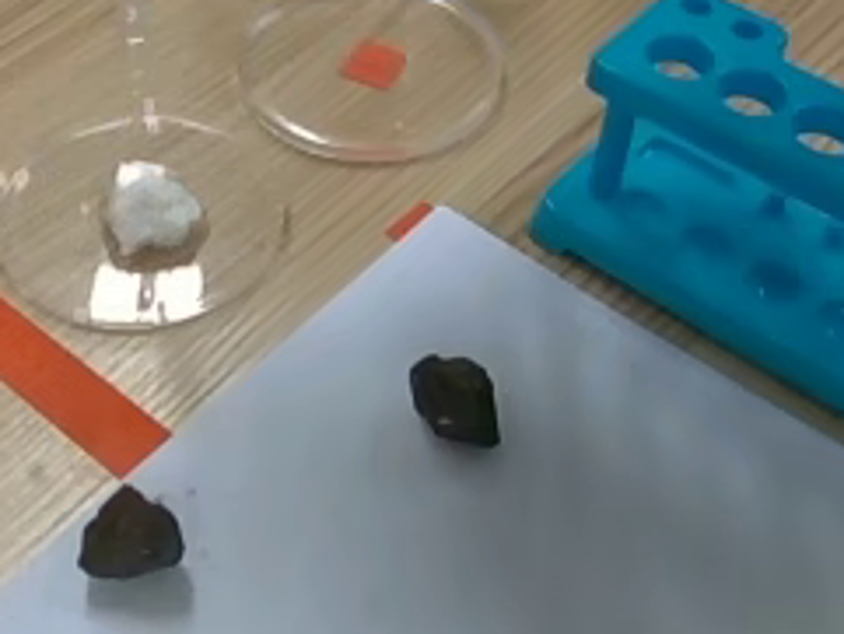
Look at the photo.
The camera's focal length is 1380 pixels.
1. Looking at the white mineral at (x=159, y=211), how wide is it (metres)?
0.031 m.
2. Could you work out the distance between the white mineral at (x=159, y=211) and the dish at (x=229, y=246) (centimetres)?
2.4 cm.
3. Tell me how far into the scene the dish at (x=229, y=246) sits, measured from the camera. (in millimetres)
425 mm.
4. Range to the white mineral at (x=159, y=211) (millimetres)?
422 mm.
